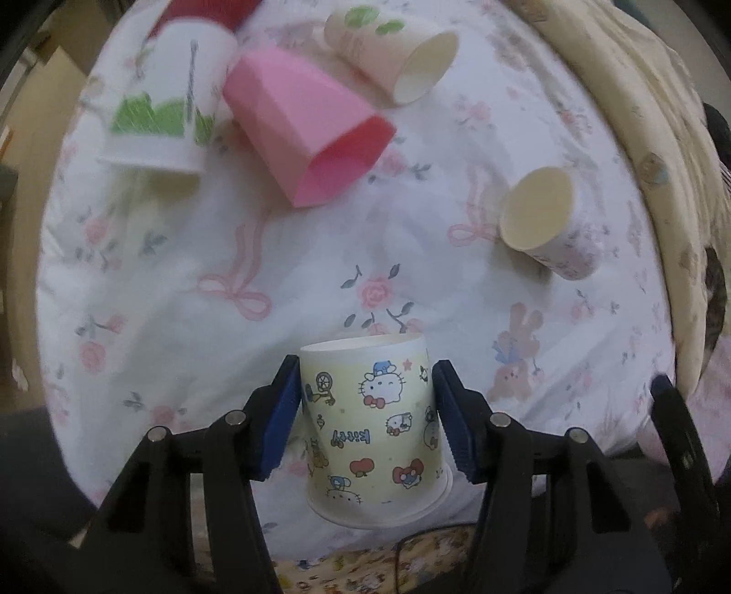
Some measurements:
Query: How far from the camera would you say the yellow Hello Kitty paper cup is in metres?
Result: 0.091 m.
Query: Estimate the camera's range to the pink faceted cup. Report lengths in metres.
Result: 0.103 m.
